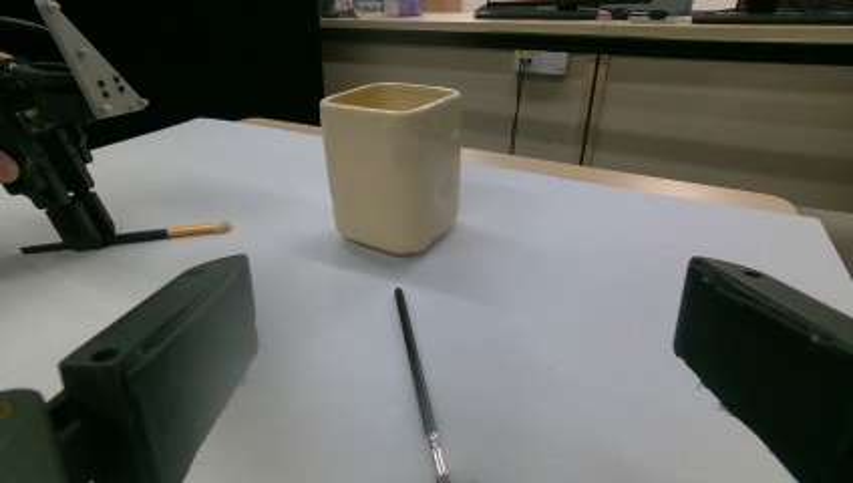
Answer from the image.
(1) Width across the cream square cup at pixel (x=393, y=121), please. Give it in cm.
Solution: 10 cm.
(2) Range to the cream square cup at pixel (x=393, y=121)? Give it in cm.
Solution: 27 cm.
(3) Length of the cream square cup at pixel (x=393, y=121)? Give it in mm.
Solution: 137 mm.
